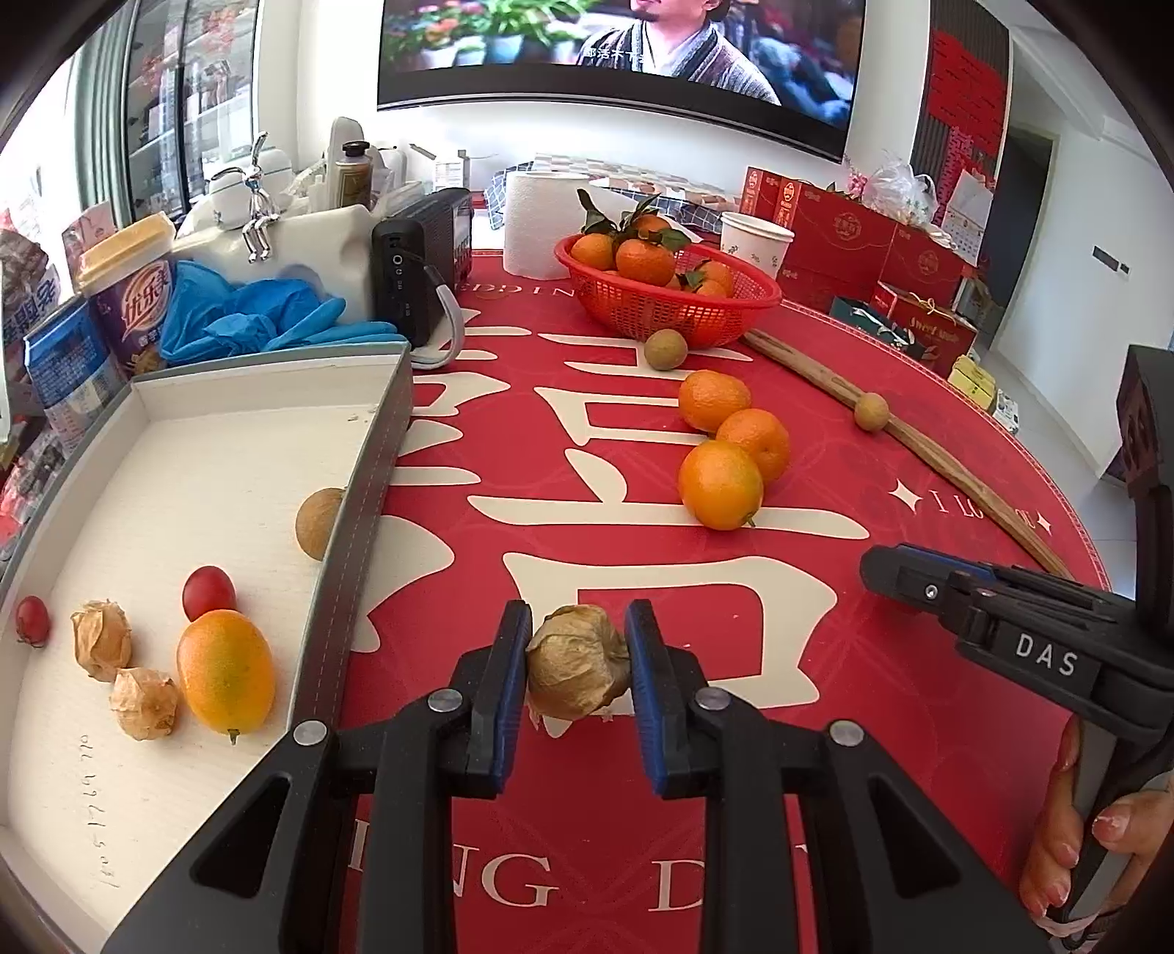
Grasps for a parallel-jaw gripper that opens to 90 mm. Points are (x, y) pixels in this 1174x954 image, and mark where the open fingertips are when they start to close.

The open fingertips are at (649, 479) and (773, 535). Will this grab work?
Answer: Yes

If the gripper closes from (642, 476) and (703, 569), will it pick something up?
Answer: No

